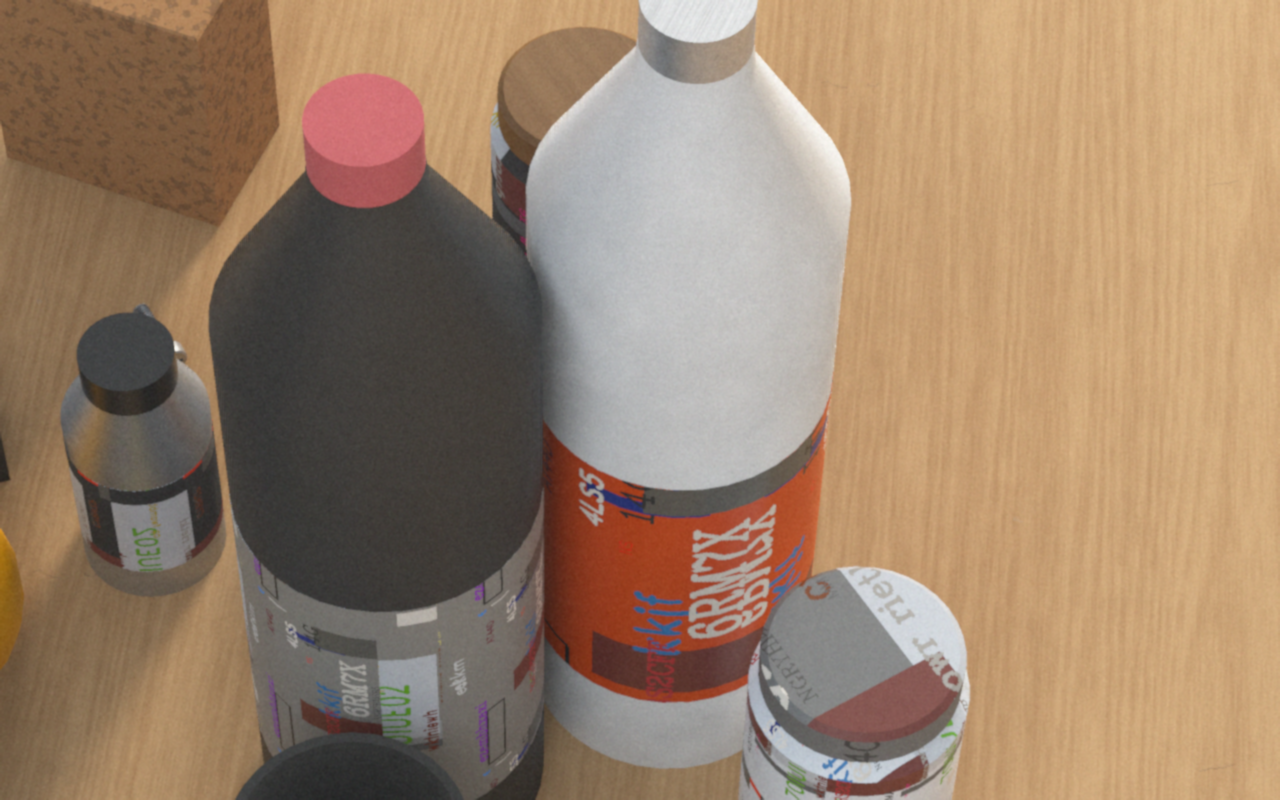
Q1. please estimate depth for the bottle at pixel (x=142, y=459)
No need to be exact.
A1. Maybe 112 centimeters.

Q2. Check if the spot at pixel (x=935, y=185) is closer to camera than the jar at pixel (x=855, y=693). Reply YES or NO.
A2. NO.

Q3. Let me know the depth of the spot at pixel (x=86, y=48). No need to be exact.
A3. Around 122 centimeters.

